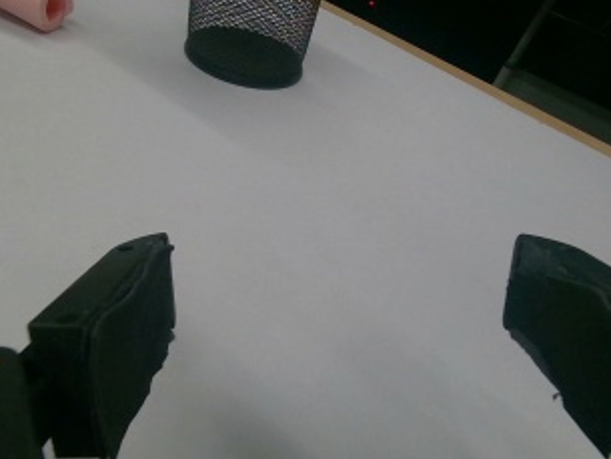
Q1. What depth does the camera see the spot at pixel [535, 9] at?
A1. 1367mm.

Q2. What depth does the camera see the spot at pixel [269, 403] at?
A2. 135mm.

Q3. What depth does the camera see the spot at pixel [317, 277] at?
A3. 178mm.

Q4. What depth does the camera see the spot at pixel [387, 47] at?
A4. 420mm.

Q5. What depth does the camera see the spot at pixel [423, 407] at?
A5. 148mm.

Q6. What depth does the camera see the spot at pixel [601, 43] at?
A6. 1388mm.

